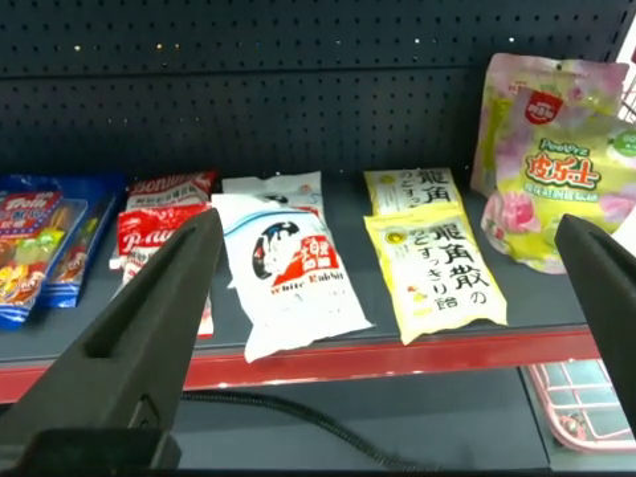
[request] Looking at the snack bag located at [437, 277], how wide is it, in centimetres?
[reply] 12 cm.
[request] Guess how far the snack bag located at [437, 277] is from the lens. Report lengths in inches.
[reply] 20 in.
